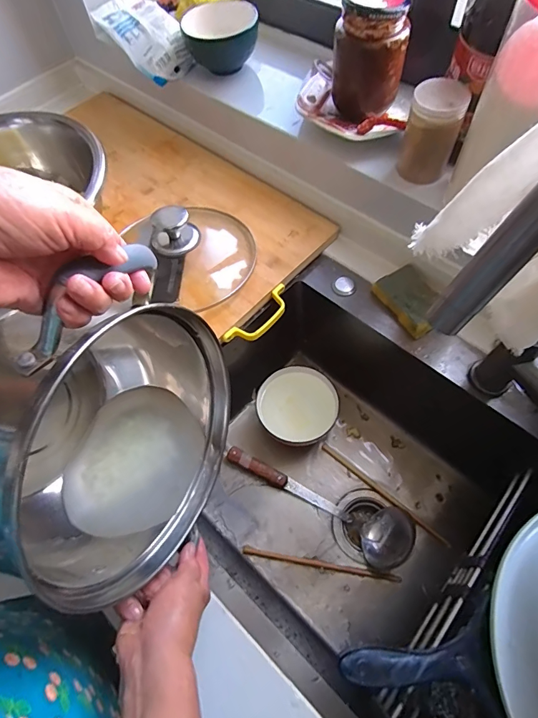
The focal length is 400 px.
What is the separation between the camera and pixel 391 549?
0.600 m

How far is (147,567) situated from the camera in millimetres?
365

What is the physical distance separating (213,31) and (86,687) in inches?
33.29

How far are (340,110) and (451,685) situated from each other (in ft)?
2.415

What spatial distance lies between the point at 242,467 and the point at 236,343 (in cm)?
21.3

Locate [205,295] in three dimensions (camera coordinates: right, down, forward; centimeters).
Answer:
(-9.3, -9.3, 59.0)

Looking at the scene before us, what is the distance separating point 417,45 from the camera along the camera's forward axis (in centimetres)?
57.8

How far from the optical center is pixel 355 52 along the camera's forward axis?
530mm

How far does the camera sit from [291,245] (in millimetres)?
629

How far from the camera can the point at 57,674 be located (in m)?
0.312

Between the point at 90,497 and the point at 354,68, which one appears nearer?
the point at 90,497

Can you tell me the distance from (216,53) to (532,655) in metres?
0.866

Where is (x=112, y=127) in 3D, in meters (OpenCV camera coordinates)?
(-0.315, -0.466, 0.808)

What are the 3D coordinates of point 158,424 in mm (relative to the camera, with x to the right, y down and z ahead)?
(-130, 76, 471)

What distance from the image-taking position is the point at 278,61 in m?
0.792

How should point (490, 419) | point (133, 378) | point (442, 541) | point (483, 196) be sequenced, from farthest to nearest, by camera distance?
point (490, 419)
point (442, 541)
point (133, 378)
point (483, 196)

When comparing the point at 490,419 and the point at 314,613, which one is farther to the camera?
the point at 490,419

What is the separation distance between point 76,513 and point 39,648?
114 mm

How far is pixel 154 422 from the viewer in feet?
1.549

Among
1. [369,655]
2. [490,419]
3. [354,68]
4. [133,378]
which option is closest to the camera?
[369,655]

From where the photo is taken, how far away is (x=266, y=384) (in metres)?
0.683

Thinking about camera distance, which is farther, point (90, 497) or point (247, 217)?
point (247, 217)

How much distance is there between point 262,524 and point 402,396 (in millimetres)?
352
